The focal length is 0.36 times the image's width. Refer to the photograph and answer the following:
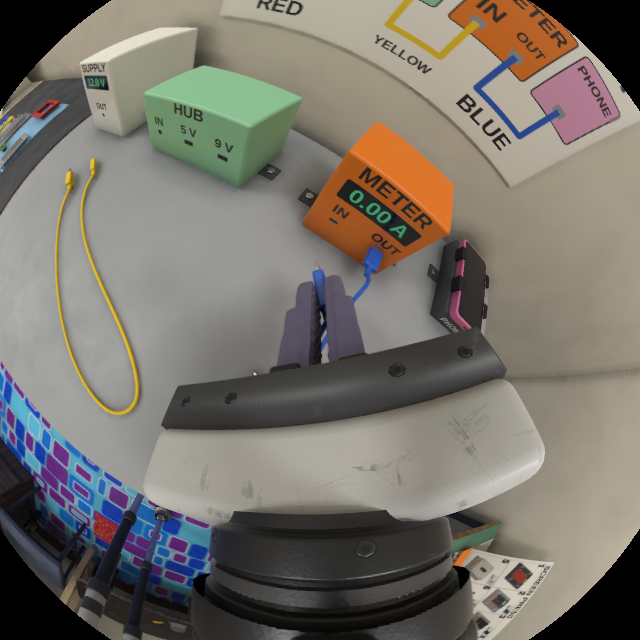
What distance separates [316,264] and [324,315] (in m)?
0.04

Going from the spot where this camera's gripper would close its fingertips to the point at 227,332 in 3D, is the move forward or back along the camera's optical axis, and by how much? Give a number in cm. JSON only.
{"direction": "forward", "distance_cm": 5.3}

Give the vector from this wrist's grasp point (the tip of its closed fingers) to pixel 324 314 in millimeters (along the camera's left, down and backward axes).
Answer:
(-1, 15, 5)

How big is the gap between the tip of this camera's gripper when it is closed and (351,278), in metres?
0.12

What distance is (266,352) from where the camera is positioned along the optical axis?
0.21 m

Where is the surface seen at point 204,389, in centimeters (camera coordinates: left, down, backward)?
(4.1, 2.4, -7.2)

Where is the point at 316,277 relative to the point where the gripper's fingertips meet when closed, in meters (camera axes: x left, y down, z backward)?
(0.004, -0.009, 0.003)

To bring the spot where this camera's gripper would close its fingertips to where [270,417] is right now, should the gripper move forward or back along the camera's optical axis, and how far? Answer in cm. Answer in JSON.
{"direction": "back", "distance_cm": 9.5}

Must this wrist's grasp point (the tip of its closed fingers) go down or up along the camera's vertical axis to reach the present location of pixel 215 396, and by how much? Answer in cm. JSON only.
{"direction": "down", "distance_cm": 4.4}

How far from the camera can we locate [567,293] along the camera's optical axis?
0.892 ft

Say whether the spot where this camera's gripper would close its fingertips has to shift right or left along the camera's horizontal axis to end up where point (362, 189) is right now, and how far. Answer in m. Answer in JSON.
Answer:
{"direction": "right", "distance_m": 0.034}

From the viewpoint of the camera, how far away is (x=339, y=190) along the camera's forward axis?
181 millimetres

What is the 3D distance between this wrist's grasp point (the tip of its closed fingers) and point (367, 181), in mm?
101

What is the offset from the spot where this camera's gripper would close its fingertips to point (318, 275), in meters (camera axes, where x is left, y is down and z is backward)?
(0.002, -0.010, 0.003)

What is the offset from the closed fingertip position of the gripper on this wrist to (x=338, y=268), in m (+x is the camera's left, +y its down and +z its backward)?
(-0.020, -0.040, -0.109)

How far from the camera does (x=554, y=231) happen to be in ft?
0.69

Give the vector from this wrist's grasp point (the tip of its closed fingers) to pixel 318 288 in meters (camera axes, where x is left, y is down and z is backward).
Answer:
(0.002, -0.001, 0.004)

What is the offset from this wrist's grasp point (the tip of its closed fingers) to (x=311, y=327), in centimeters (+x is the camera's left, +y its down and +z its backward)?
(0.5, 2.2, 4.3)
